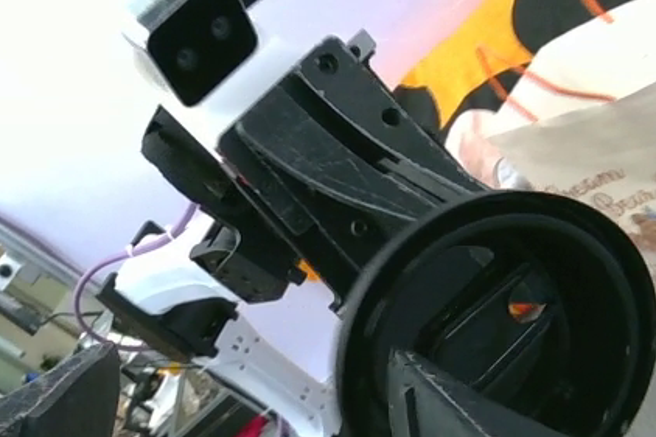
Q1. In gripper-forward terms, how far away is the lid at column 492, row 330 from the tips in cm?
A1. The forward distance from the fingertips along the gripper's pointing direction to the lid at column 492, row 330 is 1.2 cm.

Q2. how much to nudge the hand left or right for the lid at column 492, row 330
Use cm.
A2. For the fingers to line up with the lid at column 492, row 330, the hand should shift 6.4 cm to the right.

